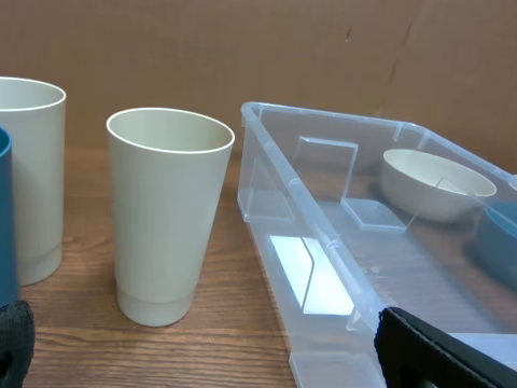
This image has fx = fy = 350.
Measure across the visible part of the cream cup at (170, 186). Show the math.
True size ≈ 18.1 cm
Edge pixels: (170, 109), (170, 323)
Size in the image = 323 − 109 = 214 px
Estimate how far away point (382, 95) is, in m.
0.601
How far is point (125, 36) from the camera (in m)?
0.517
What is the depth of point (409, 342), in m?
0.080
